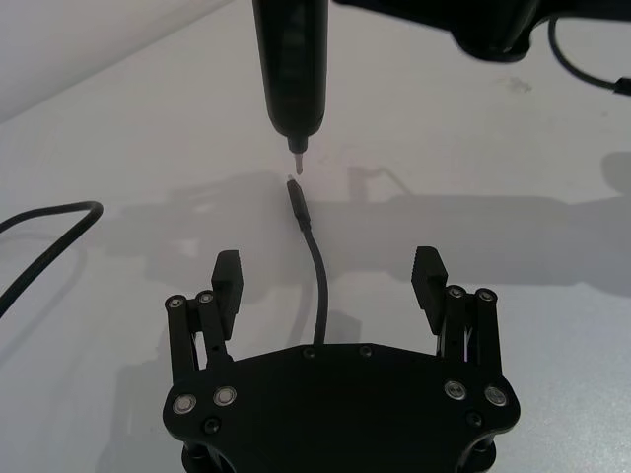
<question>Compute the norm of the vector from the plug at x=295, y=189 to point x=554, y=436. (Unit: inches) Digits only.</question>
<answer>7.7</answer>
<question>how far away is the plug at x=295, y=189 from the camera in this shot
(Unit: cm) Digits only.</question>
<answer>26.3</answer>
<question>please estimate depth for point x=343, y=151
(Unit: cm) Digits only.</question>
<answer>29.1</answer>
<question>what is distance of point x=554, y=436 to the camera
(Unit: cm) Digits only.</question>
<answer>18.3</answer>
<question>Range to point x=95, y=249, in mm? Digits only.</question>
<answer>226</answer>
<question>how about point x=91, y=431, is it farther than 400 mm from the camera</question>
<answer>No.</answer>
